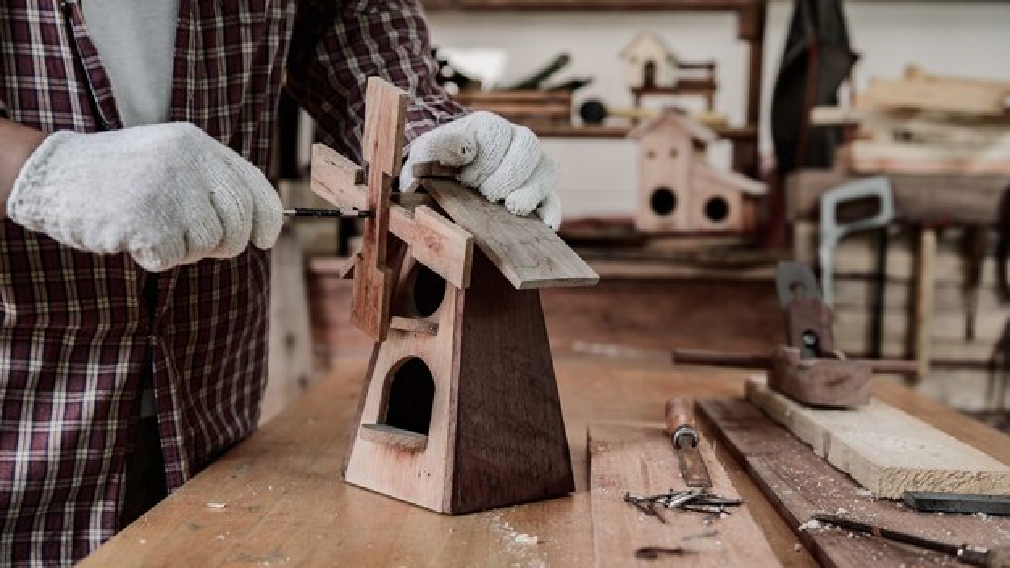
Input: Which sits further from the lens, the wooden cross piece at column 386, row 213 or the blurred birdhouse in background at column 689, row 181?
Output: The blurred birdhouse in background.
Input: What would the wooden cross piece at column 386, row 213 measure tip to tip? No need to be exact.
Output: 0.19 meters.
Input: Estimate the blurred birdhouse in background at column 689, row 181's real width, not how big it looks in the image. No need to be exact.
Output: 0.24 meters.
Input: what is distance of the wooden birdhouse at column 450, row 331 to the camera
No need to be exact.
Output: 1.11 meters.
